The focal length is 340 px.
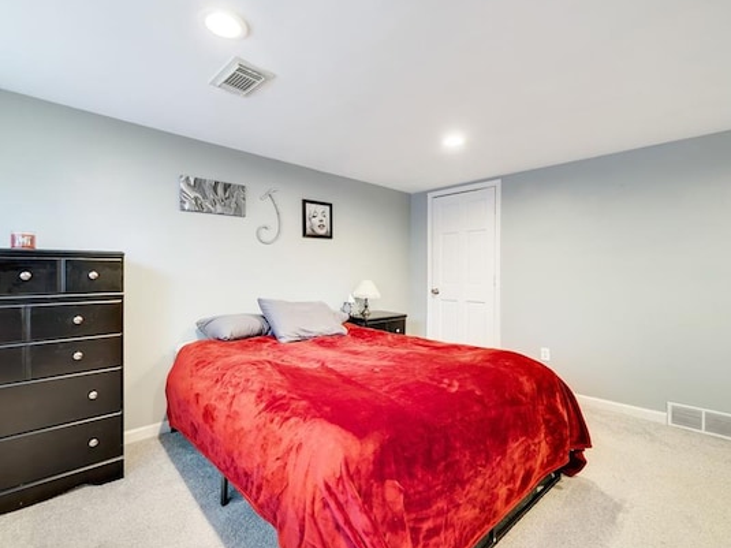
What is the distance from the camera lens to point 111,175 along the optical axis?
2.33m

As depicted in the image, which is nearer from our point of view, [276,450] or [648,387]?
[276,450]

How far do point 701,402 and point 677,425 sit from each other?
257 millimetres

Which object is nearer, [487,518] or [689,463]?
[487,518]

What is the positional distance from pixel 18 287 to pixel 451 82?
2.55 meters

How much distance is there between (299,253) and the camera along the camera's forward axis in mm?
3424

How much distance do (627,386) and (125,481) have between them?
12.8 ft

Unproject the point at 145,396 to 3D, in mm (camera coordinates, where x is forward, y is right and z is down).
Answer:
(2458, -1638, 915)

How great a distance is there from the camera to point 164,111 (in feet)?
7.40

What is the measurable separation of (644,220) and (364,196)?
2.67 meters

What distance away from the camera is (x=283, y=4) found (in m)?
1.39

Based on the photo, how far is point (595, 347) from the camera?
3.28 metres

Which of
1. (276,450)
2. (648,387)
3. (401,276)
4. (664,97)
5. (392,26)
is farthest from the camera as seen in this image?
(401,276)

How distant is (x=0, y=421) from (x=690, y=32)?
3.74m

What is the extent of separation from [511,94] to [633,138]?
144cm

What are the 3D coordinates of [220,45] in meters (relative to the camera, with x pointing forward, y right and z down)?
(1.63, -0.70, -1.10)

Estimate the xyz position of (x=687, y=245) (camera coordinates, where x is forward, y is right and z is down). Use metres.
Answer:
(2.87, 2.58, -0.23)

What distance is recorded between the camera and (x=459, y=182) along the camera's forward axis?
4132mm

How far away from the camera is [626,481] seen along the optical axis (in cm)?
207

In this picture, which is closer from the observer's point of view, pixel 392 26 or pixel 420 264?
pixel 392 26

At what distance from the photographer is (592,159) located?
3.30 meters

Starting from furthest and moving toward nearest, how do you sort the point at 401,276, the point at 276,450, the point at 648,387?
the point at 401,276, the point at 648,387, the point at 276,450

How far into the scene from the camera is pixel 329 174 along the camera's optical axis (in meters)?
3.72
